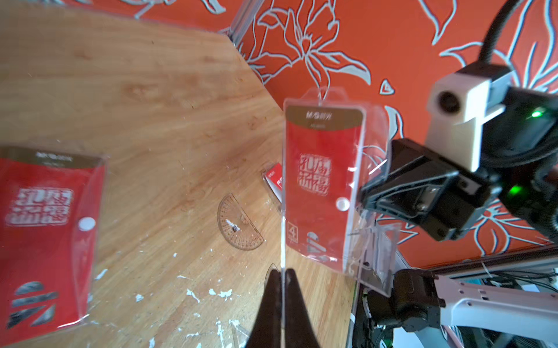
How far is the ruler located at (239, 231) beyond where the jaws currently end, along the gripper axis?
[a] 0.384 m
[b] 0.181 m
b
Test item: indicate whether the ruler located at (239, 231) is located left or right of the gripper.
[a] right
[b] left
b
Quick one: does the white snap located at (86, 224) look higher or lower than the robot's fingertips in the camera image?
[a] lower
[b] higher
b
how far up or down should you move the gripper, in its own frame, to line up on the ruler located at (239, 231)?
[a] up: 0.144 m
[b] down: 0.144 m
b
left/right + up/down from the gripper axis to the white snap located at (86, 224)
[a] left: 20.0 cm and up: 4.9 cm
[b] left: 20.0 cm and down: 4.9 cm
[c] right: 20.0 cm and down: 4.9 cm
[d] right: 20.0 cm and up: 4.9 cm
b
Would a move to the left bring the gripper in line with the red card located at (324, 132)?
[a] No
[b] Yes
a
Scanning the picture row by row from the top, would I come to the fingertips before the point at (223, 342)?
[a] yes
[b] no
a
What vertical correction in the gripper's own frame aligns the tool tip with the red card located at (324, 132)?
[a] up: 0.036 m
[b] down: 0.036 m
a
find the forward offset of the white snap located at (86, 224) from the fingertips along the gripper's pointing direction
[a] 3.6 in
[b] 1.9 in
a
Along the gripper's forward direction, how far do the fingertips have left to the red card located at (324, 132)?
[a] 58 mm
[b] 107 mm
b
